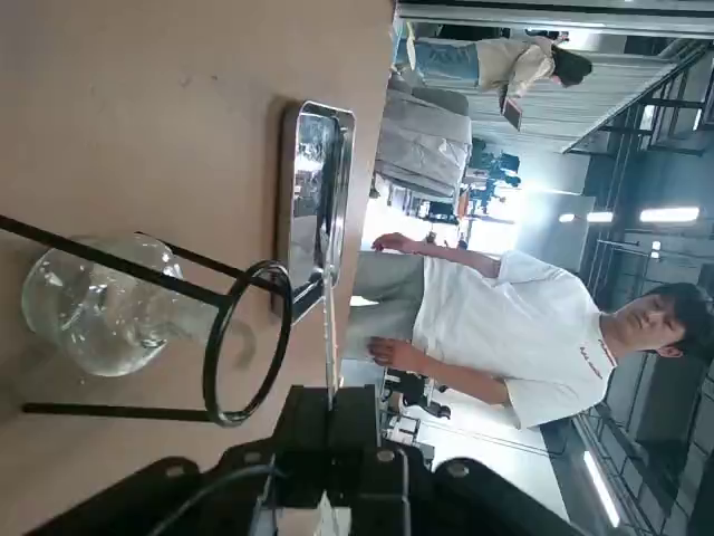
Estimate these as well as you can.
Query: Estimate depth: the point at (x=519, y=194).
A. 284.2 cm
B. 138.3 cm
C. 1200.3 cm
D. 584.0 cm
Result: D. 584.0 cm
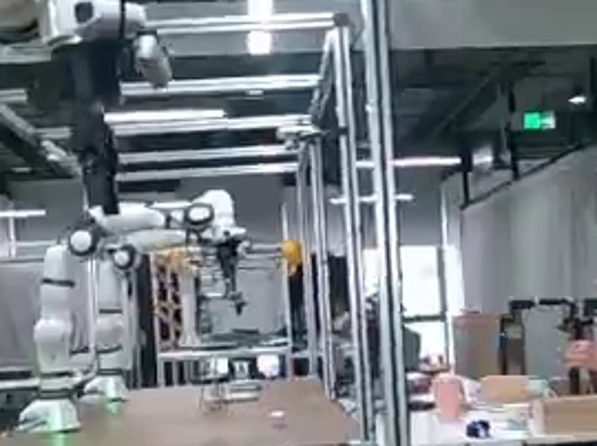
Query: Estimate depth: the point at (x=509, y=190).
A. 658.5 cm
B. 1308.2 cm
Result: A. 658.5 cm
